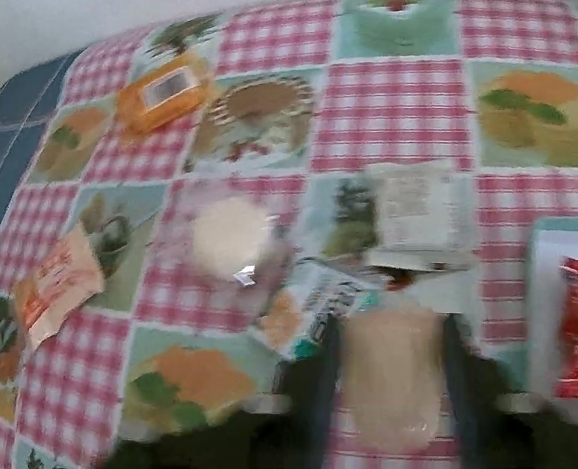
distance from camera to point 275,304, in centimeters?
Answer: 24.2 centimeters
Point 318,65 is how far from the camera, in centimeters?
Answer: 36.6 centimeters
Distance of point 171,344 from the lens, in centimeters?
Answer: 28.1 centimeters
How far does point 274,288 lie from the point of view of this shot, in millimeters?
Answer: 278 millimeters
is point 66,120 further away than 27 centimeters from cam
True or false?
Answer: true
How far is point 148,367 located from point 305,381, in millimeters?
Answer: 226 millimeters
